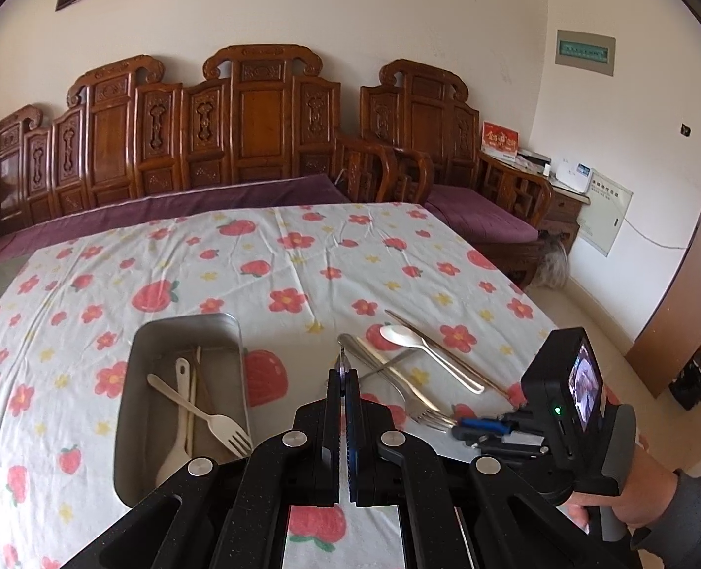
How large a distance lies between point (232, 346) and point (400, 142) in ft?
4.335

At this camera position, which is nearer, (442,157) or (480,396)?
(480,396)

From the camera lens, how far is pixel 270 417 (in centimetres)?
26.9

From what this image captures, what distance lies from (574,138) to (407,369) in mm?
1891

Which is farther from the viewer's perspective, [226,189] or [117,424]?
[226,189]

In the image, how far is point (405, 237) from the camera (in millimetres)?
627

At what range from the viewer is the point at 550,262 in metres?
1.500

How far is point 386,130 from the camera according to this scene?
4.286 ft

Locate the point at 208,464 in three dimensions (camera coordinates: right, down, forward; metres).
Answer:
(-0.037, 0.046, 0.061)

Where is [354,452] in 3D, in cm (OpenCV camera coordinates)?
(0.1, 4.7, 7.5)

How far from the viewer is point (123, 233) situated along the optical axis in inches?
21.38

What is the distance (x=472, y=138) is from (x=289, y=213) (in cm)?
129.5

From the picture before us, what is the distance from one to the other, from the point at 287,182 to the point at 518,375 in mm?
1102

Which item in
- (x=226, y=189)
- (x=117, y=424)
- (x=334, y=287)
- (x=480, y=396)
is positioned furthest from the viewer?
(x=226, y=189)

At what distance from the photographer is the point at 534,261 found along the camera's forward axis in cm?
119.9

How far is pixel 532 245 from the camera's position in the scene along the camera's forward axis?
3.681 ft

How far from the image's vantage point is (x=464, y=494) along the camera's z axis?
6.0cm
